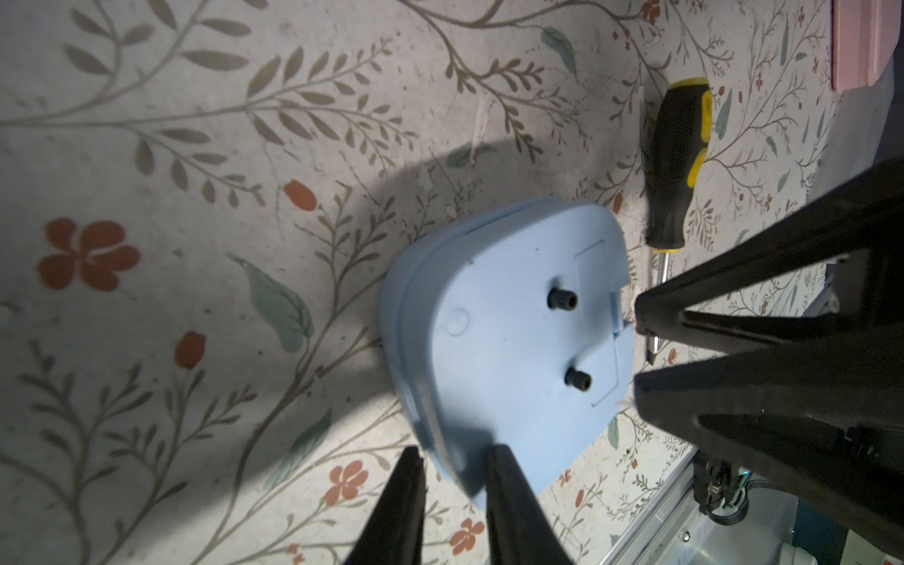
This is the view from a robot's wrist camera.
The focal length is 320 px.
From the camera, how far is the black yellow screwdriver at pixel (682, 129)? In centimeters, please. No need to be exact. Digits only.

16

